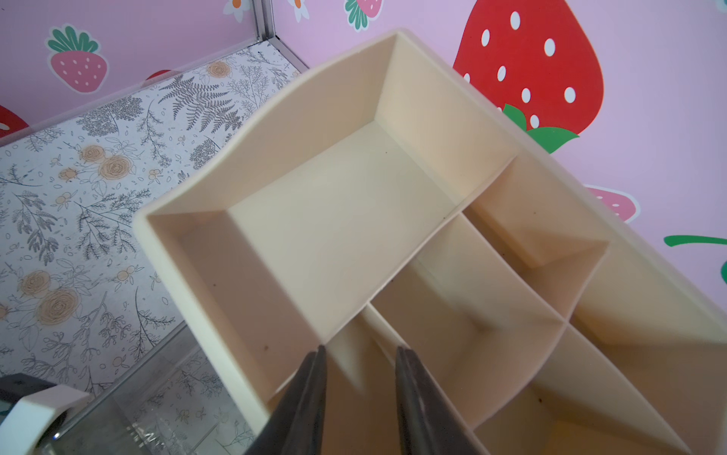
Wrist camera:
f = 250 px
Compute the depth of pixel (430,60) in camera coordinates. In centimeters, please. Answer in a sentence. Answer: The z-distance from the camera to pixel (430,60) is 13.4 centimeters.
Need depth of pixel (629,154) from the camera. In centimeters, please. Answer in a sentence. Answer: Pixel (629,154) has a depth from the camera of 25.9 centimeters.
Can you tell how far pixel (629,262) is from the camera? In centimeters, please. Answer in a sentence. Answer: The camera is separated from pixel (629,262) by 11.3 centimeters.
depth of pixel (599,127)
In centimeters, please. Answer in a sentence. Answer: The estimated depth of pixel (599,127) from the camera is 26.4 centimeters.
